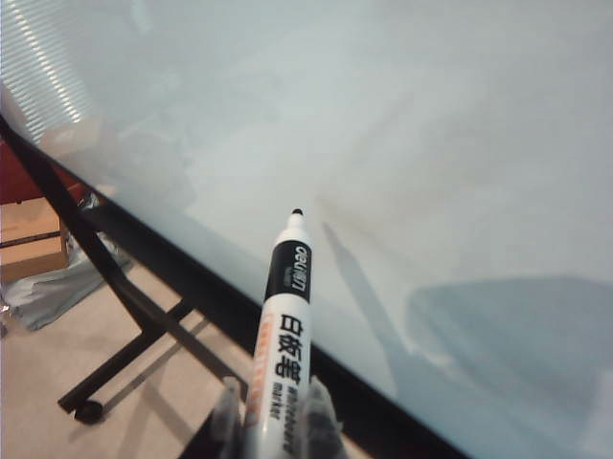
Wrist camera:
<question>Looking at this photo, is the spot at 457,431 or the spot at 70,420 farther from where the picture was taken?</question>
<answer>The spot at 70,420.</answer>
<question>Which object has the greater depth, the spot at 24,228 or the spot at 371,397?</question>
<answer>The spot at 24,228.</answer>
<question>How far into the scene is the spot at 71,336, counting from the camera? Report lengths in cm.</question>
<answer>Approximately 124.9 centimetres.</answer>
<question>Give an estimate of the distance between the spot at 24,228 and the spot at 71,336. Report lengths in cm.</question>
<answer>Approximately 40.0 centimetres.</answer>
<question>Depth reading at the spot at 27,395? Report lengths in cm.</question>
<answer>Approximately 111.8 centimetres.</answer>
